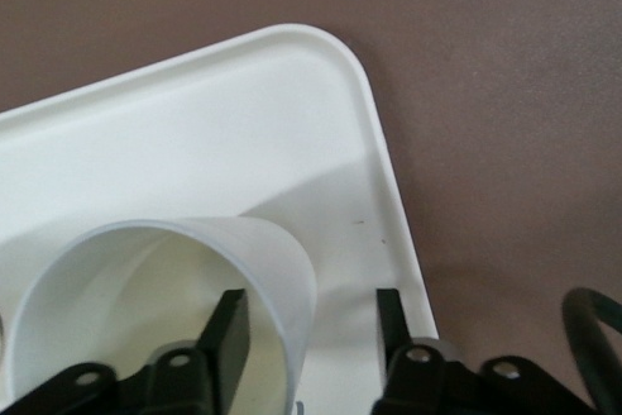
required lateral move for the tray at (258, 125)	Left.
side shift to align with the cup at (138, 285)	6.5 cm left.
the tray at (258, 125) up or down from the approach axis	Up.
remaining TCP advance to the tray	4.8 cm.
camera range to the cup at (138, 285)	18.1 cm.
